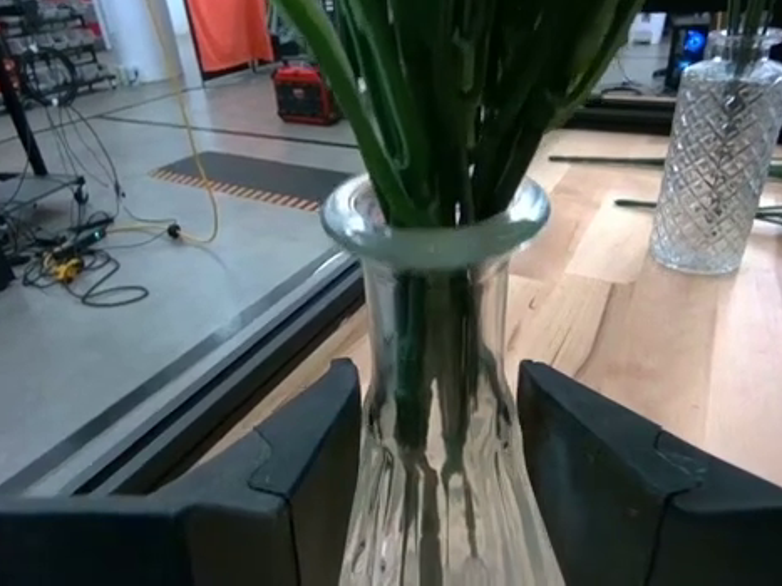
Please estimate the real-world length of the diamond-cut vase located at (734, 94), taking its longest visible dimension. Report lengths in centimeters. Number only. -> 13
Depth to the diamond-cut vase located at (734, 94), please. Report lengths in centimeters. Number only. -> 28
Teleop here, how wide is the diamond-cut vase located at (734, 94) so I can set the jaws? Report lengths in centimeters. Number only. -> 6
